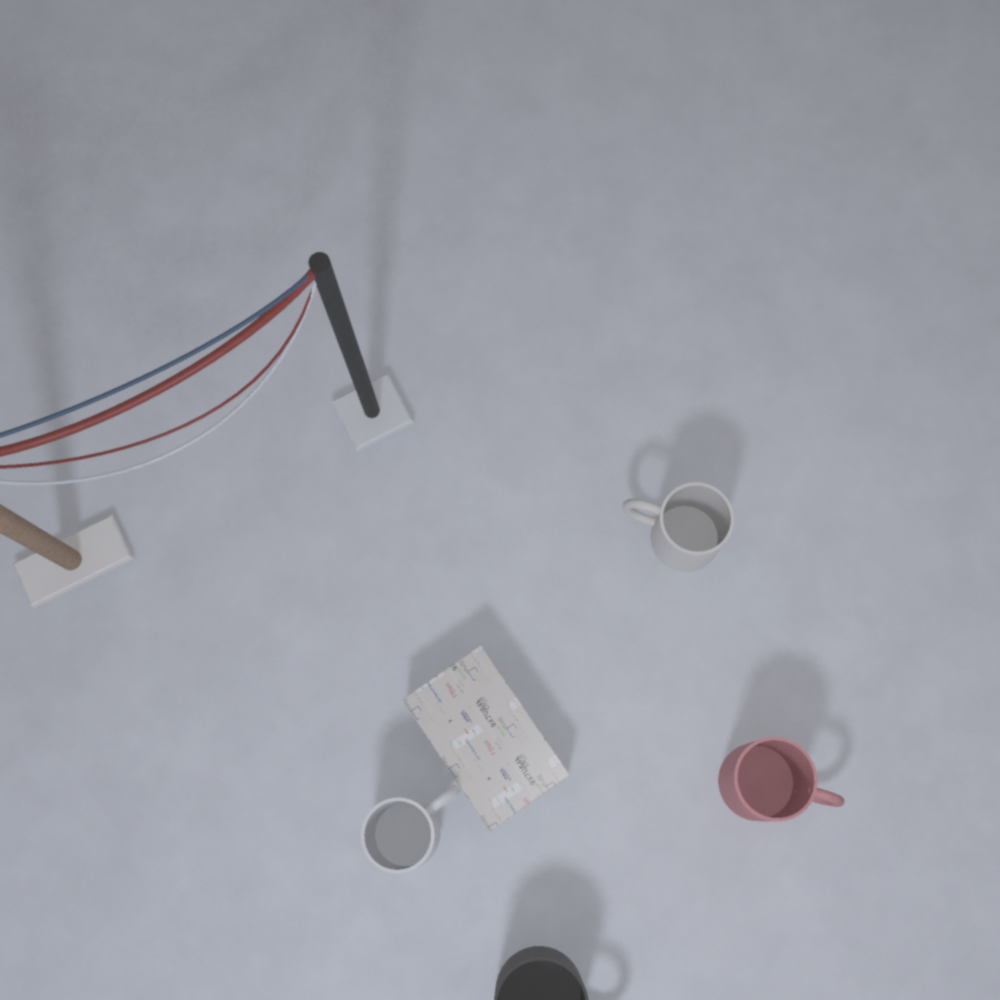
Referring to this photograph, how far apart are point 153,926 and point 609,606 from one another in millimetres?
554

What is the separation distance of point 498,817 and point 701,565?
1.070ft

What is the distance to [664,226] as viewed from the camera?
5.003ft

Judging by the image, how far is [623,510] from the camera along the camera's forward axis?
1.407m

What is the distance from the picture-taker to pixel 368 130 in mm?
1555

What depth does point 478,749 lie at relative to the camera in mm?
1344

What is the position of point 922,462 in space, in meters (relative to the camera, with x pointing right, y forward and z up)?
(0.445, 1.462, 0.040)

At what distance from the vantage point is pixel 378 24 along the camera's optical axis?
1585 millimetres

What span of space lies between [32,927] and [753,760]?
0.733 m

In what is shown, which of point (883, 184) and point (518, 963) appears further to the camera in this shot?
point (883, 184)

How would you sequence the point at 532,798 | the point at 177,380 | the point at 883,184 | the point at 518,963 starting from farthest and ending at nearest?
the point at 883,184
the point at 532,798
the point at 518,963
the point at 177,380

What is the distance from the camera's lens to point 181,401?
1487mm

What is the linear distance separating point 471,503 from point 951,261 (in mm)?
588

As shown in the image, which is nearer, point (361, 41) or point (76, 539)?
point (76, 539)

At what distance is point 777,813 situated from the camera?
137.1 centimetres

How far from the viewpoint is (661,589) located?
1.435 meters

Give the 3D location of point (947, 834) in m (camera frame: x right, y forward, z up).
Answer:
(0.444, 1.377, -0.332)

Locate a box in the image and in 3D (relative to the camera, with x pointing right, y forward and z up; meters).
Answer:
(485, 738), at (-0.014, 1.346, -0.232)
